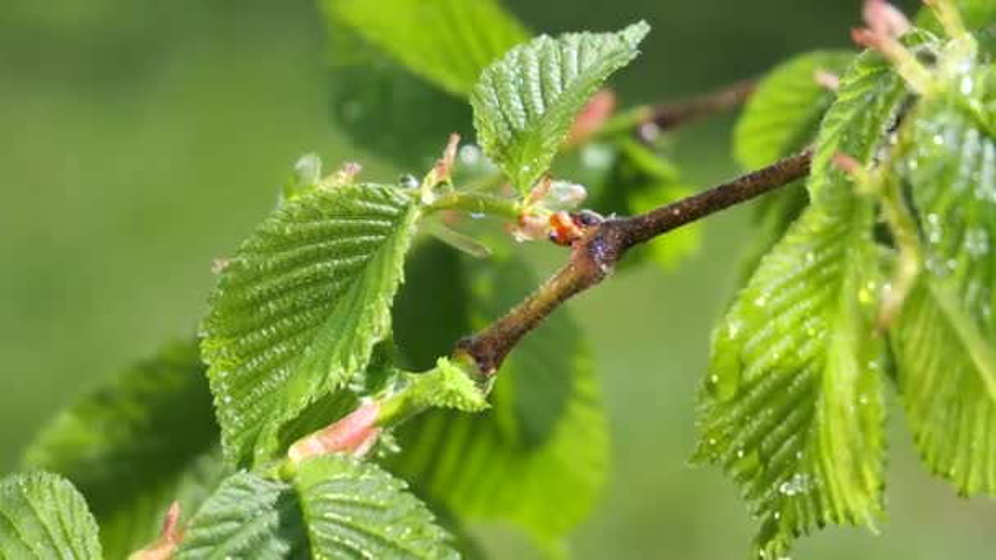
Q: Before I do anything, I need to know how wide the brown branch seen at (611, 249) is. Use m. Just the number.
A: 0.003
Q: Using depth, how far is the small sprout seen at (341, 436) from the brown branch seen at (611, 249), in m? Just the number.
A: 0.027
